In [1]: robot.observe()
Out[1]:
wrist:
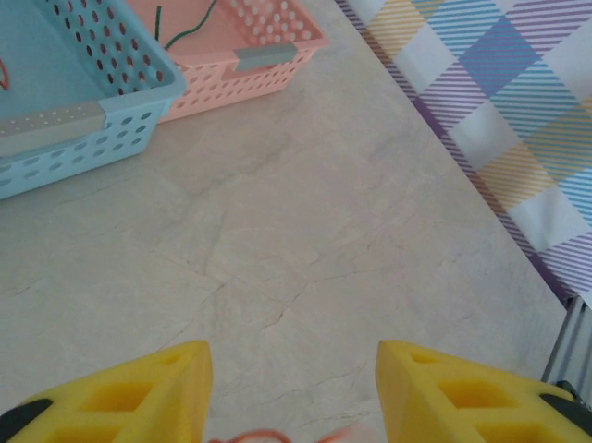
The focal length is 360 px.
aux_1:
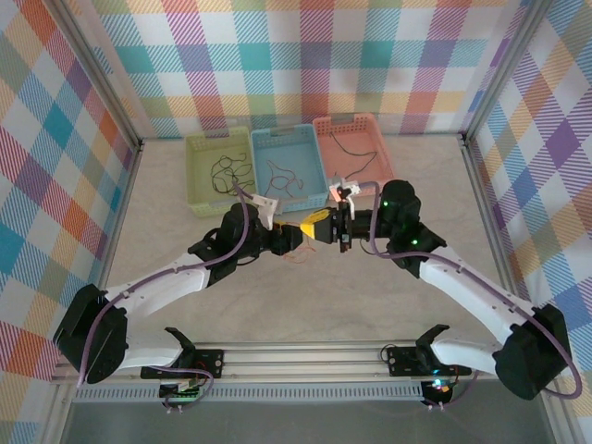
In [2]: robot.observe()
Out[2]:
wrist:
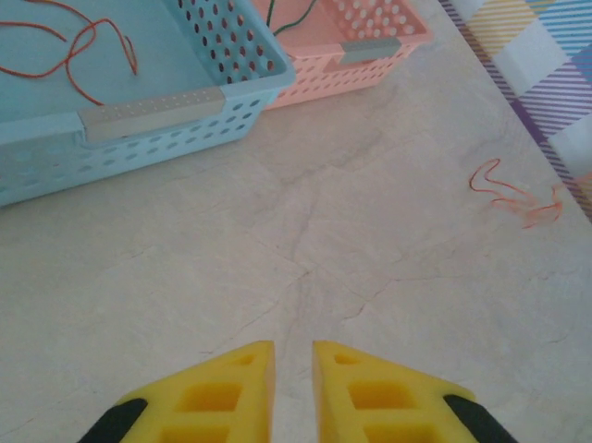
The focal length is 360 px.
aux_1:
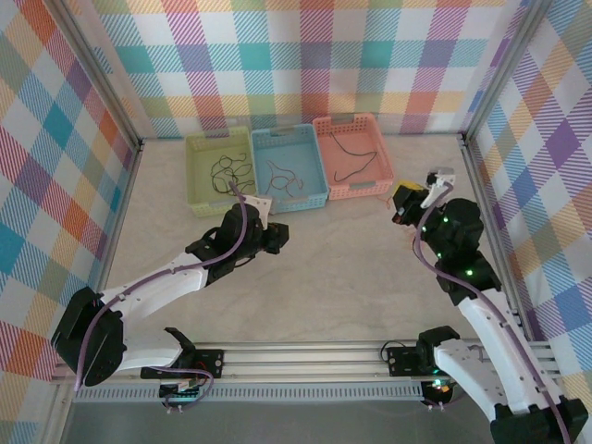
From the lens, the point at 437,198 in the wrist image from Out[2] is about 39.5cm away.
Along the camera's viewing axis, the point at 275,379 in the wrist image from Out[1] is 26.5cm out.
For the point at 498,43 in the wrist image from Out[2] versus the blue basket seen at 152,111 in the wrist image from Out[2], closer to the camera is the blue basket seen at 152,111 in the wrist image from Out[2].
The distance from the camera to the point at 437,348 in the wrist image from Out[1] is 36.6cm.
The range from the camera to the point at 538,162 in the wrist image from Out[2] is 53.0cm.
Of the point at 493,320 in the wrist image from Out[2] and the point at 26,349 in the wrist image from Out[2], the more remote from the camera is the point at 493,320 in the wrist image from Out[2].
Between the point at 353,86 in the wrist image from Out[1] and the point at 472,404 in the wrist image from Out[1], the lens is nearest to the point at 472,404 in the wrist image from Out[1].
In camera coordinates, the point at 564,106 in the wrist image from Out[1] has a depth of 53.8cm.
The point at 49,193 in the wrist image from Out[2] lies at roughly 22.6cm from the camera.
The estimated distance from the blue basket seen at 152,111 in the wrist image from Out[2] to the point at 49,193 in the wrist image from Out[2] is 9.6cm.
